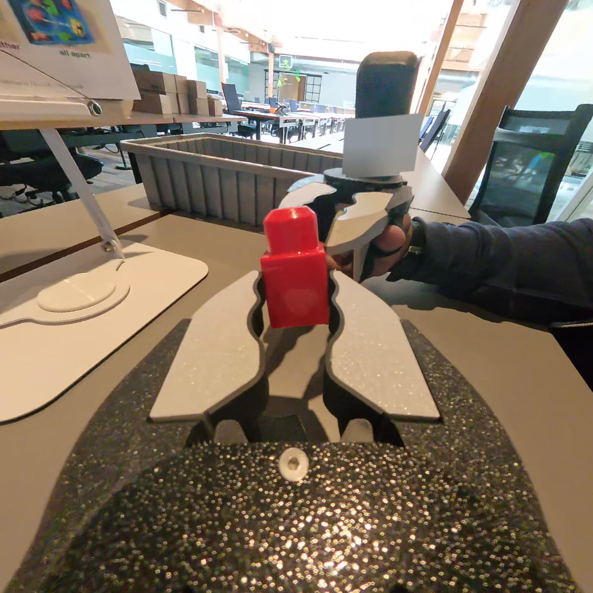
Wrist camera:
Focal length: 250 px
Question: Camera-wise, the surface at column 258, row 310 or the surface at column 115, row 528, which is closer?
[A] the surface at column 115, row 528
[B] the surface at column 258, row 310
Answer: A

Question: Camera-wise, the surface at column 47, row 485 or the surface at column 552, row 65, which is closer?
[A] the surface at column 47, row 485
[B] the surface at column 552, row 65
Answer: A

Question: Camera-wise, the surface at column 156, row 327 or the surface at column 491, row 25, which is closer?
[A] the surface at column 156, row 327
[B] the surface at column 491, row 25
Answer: A

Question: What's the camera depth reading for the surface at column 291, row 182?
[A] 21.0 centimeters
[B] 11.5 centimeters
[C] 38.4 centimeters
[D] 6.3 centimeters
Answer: C

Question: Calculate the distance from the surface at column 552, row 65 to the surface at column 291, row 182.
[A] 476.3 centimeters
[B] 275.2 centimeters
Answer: A

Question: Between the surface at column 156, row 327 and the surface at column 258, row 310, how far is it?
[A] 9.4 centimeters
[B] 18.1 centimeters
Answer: B

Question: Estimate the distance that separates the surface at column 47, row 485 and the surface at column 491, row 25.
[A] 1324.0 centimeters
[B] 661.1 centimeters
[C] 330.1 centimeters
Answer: B

